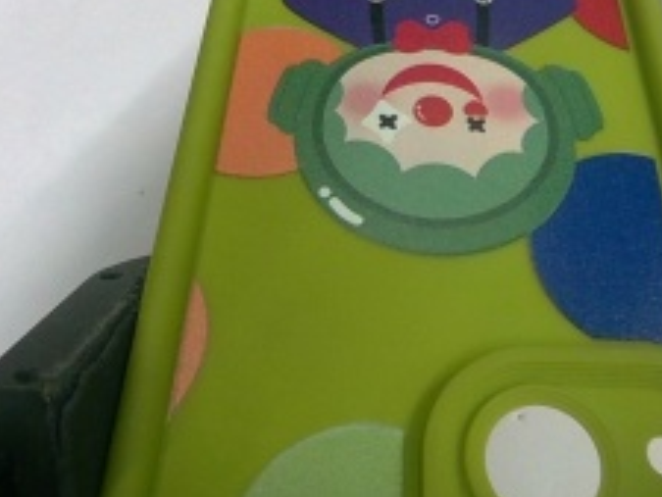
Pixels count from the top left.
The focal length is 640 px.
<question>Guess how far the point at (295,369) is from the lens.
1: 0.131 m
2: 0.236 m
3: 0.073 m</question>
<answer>3</answer>
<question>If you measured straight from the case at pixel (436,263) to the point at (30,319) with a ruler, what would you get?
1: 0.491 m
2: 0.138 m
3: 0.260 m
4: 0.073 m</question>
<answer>2</answer>
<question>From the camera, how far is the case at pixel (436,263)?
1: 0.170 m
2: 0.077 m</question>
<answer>2</answer>
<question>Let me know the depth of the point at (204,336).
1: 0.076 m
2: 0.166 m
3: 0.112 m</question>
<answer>1</answer>
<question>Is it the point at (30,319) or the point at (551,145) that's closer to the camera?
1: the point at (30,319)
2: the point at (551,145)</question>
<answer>2</answer>
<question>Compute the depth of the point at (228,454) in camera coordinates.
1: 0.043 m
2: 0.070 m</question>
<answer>2</answer>
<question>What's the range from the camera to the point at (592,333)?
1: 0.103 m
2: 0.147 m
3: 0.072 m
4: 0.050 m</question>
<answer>3</answer>
